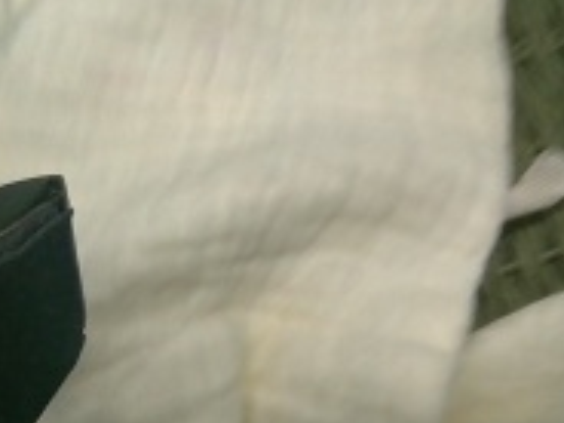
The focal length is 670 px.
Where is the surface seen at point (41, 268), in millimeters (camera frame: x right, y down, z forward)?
(-29, 7, 86)

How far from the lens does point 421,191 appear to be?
160mm

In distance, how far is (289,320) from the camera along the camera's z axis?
0.157 meters

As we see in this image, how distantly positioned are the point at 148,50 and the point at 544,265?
112 millimetres

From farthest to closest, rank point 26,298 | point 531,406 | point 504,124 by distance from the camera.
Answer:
point 504,124 > point 531,406 > point 26,298

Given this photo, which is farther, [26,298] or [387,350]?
[387,350]

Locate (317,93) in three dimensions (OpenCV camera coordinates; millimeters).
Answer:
(9, -30, 167)

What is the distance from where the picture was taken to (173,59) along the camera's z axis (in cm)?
17.3

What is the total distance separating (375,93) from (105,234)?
0.073 metres

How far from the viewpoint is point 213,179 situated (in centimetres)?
16.5

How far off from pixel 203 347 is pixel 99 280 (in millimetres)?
28

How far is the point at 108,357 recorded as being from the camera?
0.158m

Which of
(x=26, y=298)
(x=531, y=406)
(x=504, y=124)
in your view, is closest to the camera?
(x=26, y=298)

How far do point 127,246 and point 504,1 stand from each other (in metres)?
0.112

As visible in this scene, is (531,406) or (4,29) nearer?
(531,406)

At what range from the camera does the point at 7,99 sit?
171 millimetres

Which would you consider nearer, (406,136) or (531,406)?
(531,406)

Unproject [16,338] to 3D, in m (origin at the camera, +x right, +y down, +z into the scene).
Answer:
(-0.030, 0.015, 0.080)

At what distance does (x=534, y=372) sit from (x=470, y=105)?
66mm

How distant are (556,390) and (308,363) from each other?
5.5 centimetres

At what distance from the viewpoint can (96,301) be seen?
0.158 m

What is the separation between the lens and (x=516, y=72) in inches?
6.41

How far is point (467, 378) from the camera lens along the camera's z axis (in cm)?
14.5
